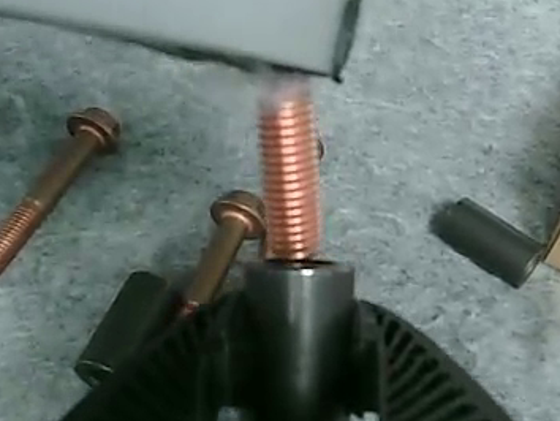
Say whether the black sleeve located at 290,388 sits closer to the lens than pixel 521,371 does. yes
